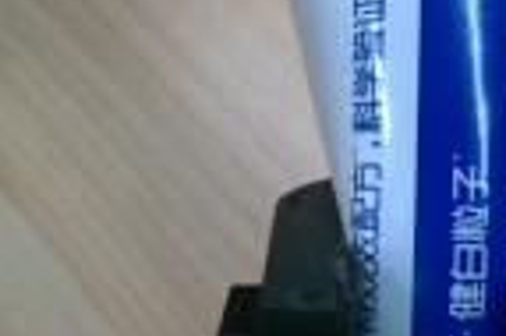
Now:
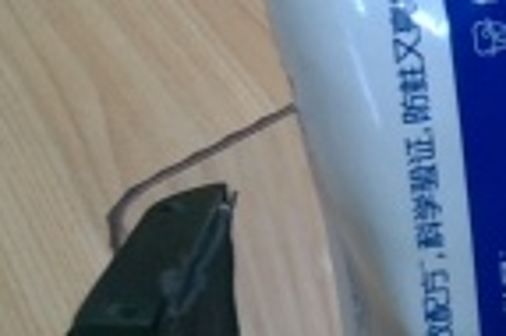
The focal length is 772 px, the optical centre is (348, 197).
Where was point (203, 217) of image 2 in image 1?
on the gripper
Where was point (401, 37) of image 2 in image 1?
moved
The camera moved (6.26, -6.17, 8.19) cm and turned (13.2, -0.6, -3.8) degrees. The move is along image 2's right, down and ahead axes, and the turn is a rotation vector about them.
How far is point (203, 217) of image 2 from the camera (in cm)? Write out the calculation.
In image 1: it moves with the camera, so can't triangulate
Depth by eye: about 9.3 cm
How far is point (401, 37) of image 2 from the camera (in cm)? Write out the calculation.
In image 1: it moved, so can't triangulate
Depth by eye: about 7.8 cm
